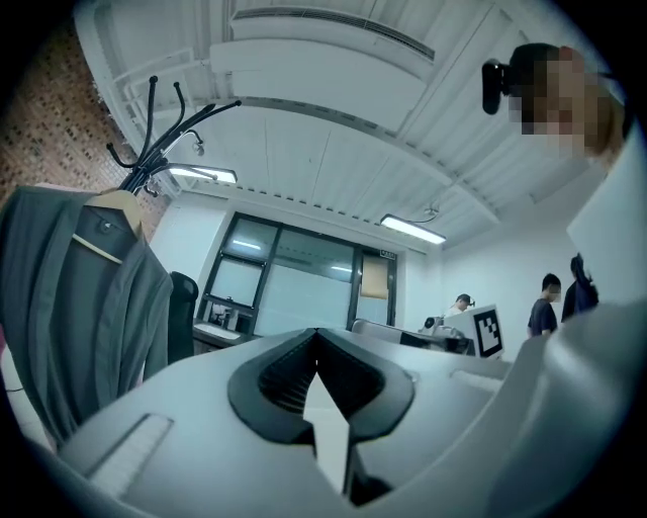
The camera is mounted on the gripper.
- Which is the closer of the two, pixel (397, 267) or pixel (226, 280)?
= pixel (226, 280)
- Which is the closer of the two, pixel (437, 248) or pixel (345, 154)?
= pixel (345, 154)
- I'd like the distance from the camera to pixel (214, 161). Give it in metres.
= 1.93
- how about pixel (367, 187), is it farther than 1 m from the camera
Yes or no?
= yes
